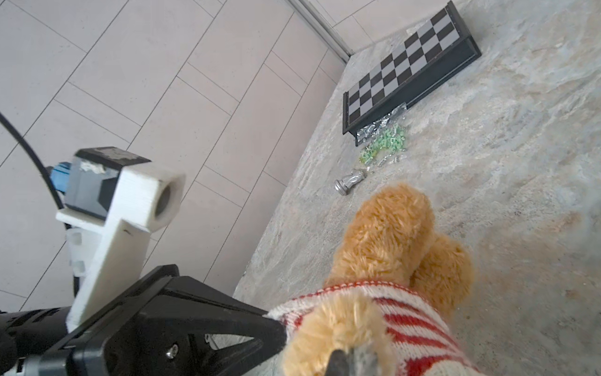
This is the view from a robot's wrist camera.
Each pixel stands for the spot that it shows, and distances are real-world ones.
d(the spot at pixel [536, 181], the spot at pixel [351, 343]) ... 30.0 centimetres
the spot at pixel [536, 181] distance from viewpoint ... 28.7 centimetres
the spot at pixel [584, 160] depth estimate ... 26.0 centimetres
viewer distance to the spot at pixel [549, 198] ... 27.0 centimetres
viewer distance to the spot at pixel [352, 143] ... 60.3 centimetres
